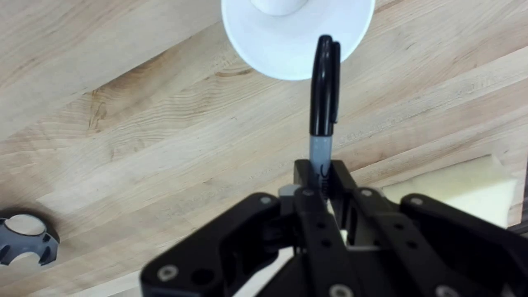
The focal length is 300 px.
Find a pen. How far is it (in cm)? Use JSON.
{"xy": [325, 75], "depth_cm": 14.7}
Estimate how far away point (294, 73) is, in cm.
19.9
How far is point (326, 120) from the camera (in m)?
0.153
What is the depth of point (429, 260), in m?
0.081
